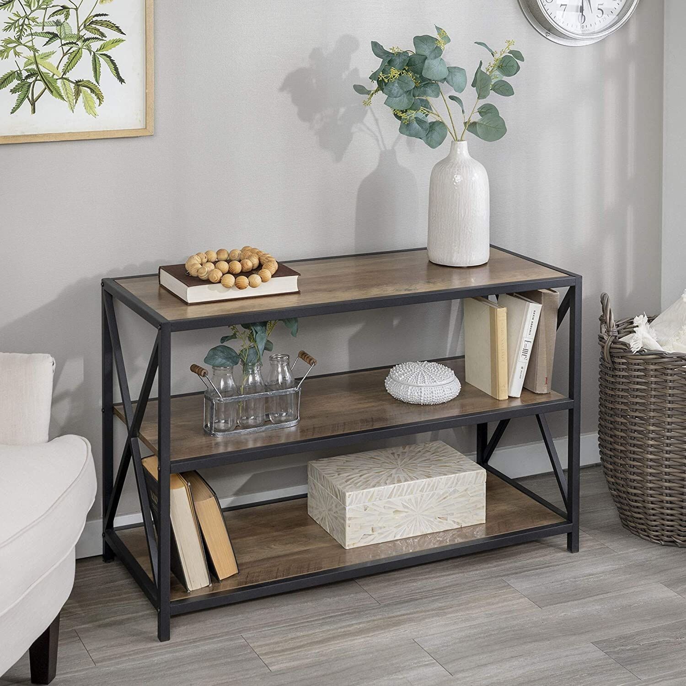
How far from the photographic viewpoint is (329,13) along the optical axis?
2.44 m

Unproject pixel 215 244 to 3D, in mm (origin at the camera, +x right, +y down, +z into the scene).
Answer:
(-324, -250, 2457)

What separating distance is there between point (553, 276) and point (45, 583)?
4.39 feet

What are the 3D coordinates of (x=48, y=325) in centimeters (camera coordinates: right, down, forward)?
(-71, -4, 233)

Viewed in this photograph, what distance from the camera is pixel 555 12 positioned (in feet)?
8.71

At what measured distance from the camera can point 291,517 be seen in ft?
8.38

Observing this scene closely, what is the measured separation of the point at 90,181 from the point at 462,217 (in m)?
0.90

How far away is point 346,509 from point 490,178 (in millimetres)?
1029

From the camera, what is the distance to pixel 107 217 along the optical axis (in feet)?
7.64

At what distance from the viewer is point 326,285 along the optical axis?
7.43 ft

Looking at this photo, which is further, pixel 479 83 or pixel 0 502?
pixel 479 83

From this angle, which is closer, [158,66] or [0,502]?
[0,502]

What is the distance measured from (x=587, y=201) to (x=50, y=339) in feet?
5.20

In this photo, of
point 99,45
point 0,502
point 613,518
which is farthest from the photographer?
point 613,518

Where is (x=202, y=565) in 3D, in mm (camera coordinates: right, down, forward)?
(-317, 504, 2193)

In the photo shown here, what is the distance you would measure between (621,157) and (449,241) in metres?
0.80

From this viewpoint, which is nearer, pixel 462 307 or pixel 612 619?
pixel 612 619

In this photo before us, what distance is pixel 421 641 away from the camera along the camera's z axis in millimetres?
2123

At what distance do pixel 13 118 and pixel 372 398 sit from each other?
1071 millimetres

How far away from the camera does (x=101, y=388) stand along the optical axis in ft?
7.89

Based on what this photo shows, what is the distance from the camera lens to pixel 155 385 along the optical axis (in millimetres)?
2482

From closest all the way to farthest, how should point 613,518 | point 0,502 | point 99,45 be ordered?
1. point 0,502
2. point 99,45
3. point 613,518

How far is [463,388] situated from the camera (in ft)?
8.35
